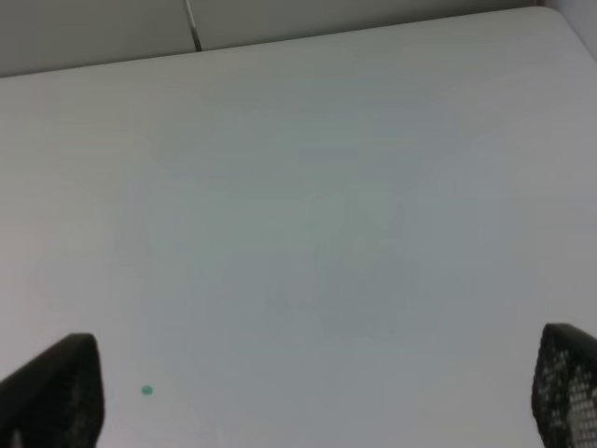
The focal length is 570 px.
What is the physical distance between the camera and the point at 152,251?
477 mm

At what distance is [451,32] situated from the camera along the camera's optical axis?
0.648 m

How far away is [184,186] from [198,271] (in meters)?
0.100

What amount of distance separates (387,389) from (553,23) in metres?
0.480

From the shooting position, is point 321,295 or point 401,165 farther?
point 401,165

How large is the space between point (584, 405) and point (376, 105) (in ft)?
1.619

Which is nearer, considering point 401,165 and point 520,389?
point 520,389

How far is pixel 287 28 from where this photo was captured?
0.660 m

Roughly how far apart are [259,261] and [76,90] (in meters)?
0.327

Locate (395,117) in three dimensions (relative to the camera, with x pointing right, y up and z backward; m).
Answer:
(0.094, 0.107, -0.563)

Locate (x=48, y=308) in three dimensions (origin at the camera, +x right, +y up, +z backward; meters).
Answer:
(-0.197, -0.064, -0.447)

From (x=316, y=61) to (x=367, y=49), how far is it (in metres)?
0.058

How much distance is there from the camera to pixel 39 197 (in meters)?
0.528

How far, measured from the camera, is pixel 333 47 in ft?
2.127

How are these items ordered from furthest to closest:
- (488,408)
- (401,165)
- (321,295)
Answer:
1. (401,165)
2. (321,295)
3. (488,408)

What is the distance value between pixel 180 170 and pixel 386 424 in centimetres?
30.0

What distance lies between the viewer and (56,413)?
0.104m

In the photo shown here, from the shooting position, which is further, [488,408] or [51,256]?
[51,256]

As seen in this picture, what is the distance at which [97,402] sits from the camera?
0.120 meters

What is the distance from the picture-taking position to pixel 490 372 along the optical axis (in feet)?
1.266

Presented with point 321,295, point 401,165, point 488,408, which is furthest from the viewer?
point 401,165

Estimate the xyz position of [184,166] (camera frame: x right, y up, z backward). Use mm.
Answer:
(-111, 56, -541)

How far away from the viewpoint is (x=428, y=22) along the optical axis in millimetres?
664
